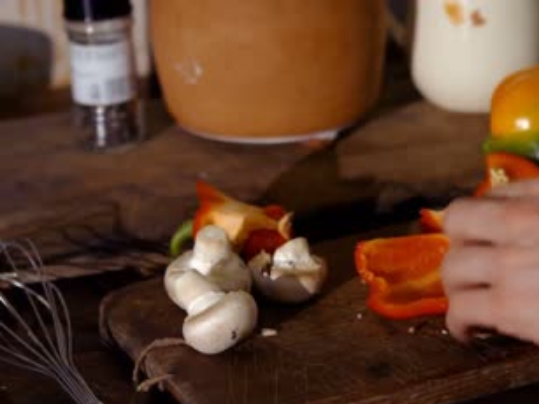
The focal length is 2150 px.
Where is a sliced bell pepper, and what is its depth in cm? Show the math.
Pixel: (236, 222)
Endpoints: (183, 223), (290, 230)
Span in the image = √((290 − 183)² + (230 − 223)²) = 107 px
Real span ≈ 7.5 cm
Depth = focal length × real span ÷ span in the image = 2150 × 7.5 ÷ 107 = 150.7 cm
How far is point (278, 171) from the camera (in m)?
1.694
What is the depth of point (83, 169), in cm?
170.4
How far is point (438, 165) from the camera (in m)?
1.701
